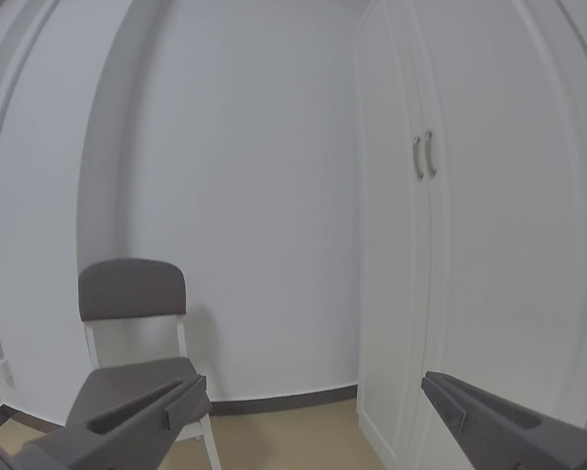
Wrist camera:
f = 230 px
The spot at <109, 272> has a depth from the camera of 686 millimeters.
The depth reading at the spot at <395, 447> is 523 millimeters.
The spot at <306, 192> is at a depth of 1076 millimeters.
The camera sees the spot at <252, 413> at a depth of 963 millimeters.
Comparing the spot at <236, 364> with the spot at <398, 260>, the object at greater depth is the spot at <236, 364>.
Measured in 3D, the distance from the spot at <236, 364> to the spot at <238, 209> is 713 millimeters.
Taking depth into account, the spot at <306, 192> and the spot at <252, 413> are 1113 millimeters apart.
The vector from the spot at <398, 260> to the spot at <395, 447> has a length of 615 millimeters.
